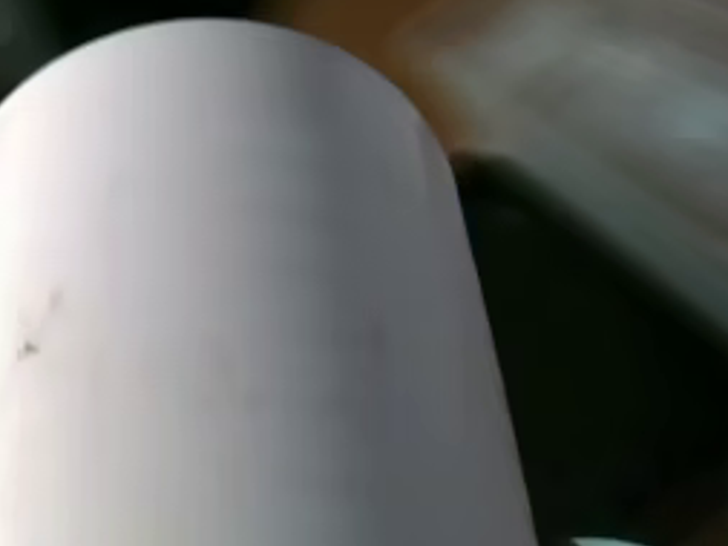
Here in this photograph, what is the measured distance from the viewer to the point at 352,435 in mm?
78

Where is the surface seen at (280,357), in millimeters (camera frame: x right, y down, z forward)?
(-7, 7, 80)

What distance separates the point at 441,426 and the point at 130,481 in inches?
1.12

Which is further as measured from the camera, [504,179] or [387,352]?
[504,179]

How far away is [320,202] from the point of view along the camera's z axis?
0.092m

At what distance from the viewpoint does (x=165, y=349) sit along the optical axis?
7.7 centimetres

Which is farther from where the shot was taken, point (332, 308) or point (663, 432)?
point (663, 432)

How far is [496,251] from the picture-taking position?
0.604 m

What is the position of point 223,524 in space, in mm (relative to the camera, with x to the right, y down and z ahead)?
(-11, 19, 70)

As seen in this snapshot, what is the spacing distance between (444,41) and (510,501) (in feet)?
1.864

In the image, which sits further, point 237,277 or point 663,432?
point 663,432

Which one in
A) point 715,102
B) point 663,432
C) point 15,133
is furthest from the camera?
point 715,102

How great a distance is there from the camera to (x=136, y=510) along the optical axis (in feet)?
0.227

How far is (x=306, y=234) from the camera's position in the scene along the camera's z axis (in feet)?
0.291

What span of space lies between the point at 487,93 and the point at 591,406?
0.192m

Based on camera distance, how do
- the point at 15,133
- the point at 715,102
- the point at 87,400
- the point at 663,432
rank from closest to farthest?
the point at 87,400
the point at 15,133
the point at 663,432
the point at 715,102

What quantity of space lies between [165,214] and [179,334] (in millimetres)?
13

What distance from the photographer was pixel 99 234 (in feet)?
0.277

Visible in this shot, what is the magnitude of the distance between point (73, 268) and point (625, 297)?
0.477m

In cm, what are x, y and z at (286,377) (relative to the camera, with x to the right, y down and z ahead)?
(-0.7, 0.9, 7.9)

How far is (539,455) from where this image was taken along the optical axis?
48.5 centimetres

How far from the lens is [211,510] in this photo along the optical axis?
0.070m
